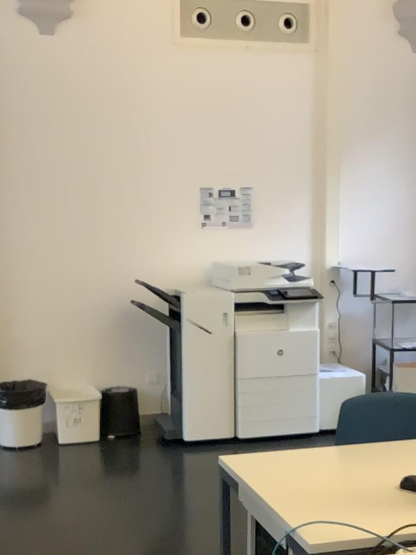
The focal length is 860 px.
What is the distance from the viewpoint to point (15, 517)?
424 centimetres

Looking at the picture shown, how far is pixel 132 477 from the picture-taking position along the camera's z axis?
489cm

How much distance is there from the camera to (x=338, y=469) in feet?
8.61

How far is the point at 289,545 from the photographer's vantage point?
7.12 feet

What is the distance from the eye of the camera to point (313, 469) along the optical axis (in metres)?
2.63
